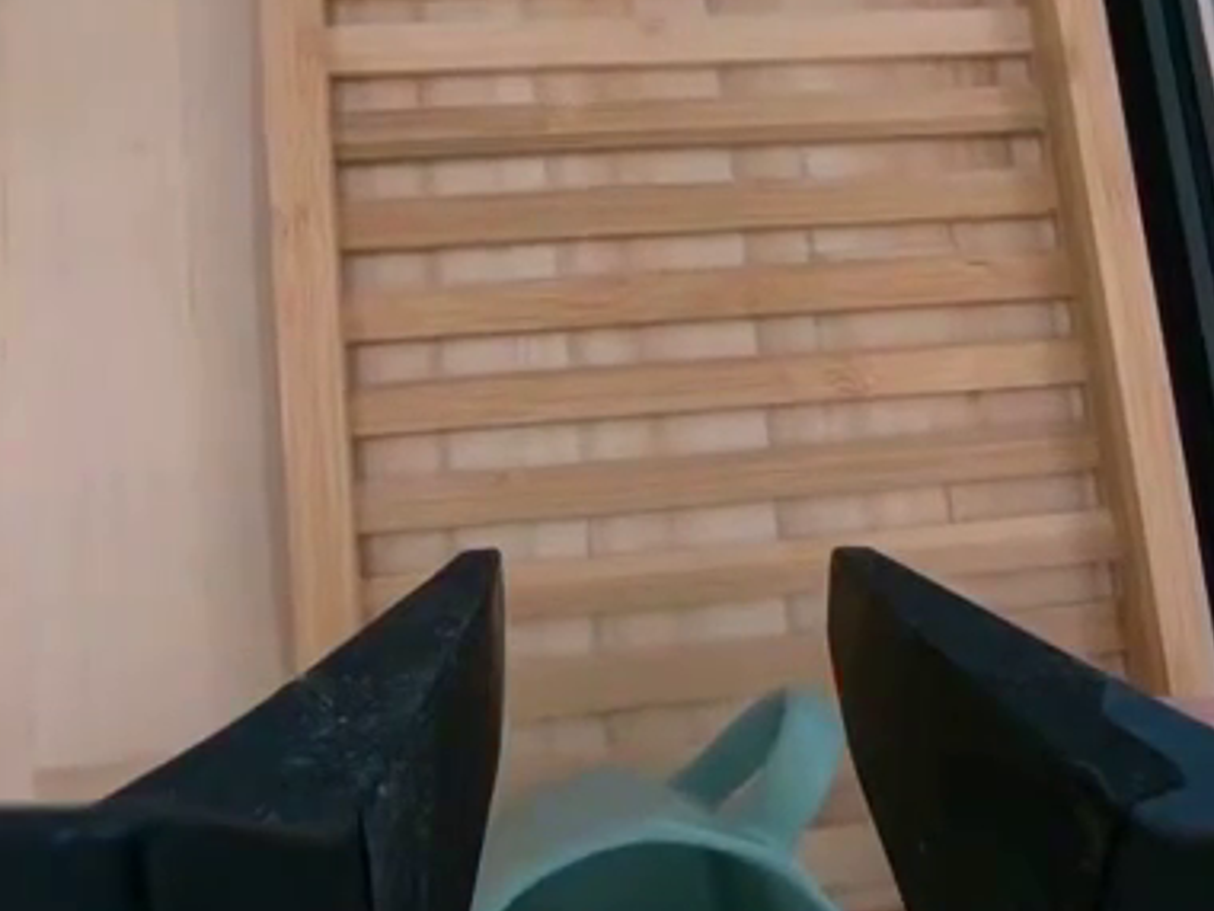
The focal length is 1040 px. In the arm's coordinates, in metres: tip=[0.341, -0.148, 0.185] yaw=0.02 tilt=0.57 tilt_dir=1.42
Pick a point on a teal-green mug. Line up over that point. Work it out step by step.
Teal-green mug: at (646, 883)
Where the gripper would land: (547, 608)
Gap right in the image ≈ 0.026 m
Gap up in the image ≈ -0.069 m
Image right, in the arm's axes = (cos(yaw), sin(yaw)) = (cos(0.02), sin(0.02)) = (1.000, 0.020)
Image up, in the arm's axes = (-sin(yaw), cos(yaw)) = (-0.020, 1.000)
Move = gap right · image right + gap up · image up = 0.026 · (1.000, 0.020) + (-0.069) · (-0.020, 1.000) = (0.027, -0.068) m
New position = tip + move = (0.341, -0.148) + (0.027, -0.068) = (0.368, -0.216) m
Distance to move = √(0.027² + (-0.068)²) = 0.073 m
Lined up before the move (within 0.02 m)? 0.073 ≥ 0.02, so no
